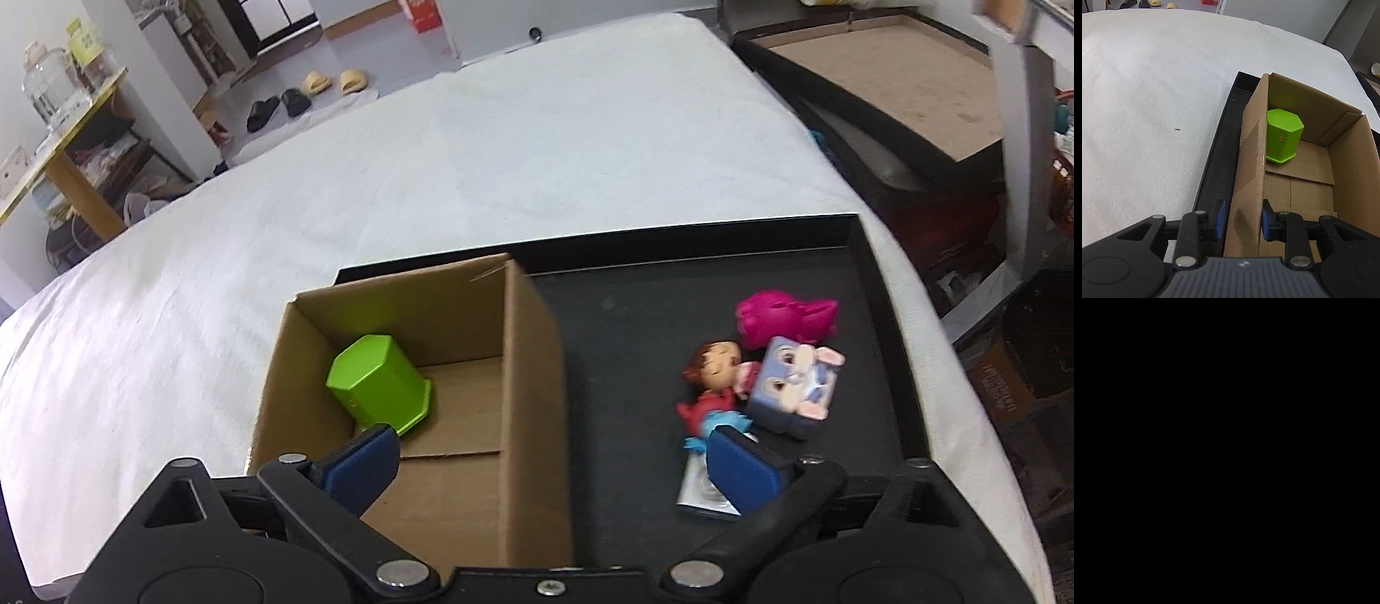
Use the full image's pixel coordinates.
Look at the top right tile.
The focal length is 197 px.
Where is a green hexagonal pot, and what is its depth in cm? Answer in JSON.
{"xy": [1281, 136], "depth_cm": 21.0}
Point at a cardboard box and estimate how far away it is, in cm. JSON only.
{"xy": [1355, 171], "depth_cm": 21.7}
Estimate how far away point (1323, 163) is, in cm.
26.7
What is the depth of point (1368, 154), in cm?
20.1
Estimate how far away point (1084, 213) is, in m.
0.152
